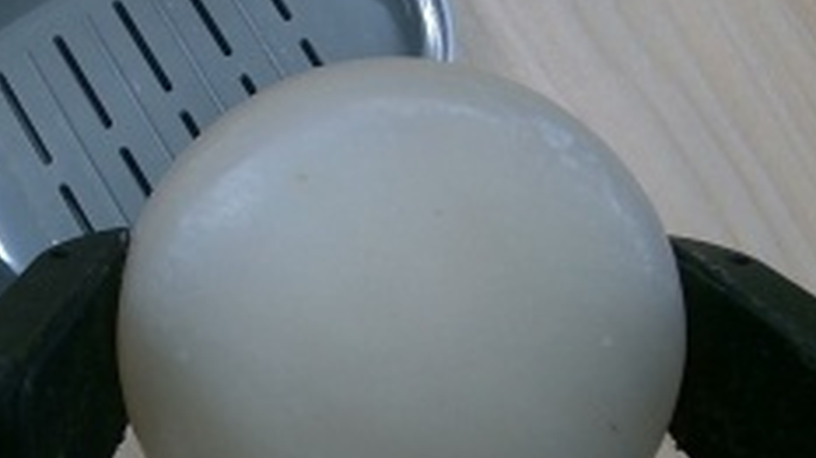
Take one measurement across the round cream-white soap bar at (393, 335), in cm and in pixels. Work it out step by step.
True size ≈ 6.5 cm
Edge pixels: (120, 335), (684, 335)
Size in the image = 684 − 120 = 564 px
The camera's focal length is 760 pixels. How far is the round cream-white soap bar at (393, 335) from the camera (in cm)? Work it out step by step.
Distance from the camera = focal length × true size ÷ size in the image = 760 × 6.5 ÷ 564 = 8.8 cm
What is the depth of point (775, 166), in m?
0.23
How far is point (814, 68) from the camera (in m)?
0.23
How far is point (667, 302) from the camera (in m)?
0.09
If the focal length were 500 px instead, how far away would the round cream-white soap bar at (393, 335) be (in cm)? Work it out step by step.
Distance from the camera = focal length × true size ÷ size in the image = 500 × 6.5 ÷ 564 = 5.8 cm
